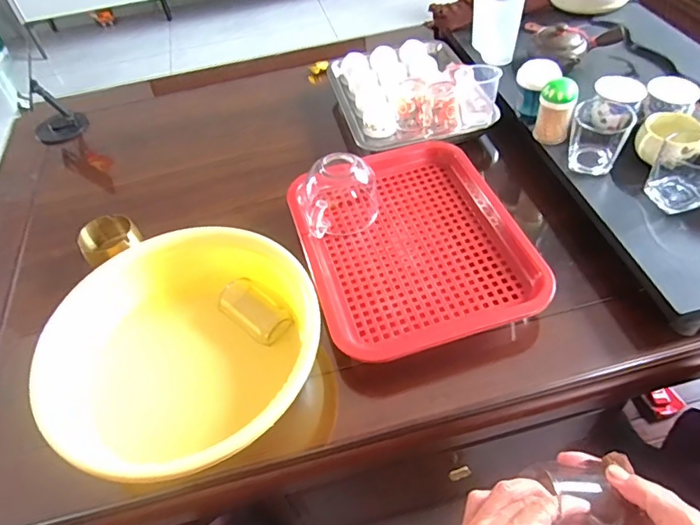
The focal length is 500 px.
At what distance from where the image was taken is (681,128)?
2.134ft

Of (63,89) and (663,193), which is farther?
(63,89)

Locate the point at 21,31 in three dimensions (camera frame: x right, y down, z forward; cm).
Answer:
(-145.2, -102.4, 223.1)

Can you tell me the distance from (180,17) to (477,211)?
2119mm

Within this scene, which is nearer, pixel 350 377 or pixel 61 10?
pixel 350 377

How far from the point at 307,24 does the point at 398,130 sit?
5.514 ft

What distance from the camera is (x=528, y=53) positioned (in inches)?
33.43

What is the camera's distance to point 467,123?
79.8 centimetres

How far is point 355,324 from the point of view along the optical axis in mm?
593

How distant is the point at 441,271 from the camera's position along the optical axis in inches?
25.20

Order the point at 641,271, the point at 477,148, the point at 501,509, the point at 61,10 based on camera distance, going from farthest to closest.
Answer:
1. the point at 61,10
2. the point at 477,148
3. the point at 641,271
4. the point at 501,509

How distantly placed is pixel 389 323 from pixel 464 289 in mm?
104

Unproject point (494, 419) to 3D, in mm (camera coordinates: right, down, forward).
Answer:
(177, 192, 617)

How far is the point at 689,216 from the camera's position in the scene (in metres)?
0.645

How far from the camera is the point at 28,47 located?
2270mm

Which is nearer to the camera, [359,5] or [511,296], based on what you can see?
[511,296]

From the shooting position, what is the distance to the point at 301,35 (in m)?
2.222

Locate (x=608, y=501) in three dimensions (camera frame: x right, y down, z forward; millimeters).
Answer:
(214, 198, 417)

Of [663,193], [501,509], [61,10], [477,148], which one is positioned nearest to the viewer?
[501,509]

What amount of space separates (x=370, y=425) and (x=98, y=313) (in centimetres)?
33.9

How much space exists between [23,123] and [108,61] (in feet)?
4.813

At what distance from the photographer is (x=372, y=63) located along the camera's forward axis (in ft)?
2.950

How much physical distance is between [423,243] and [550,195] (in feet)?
0.724
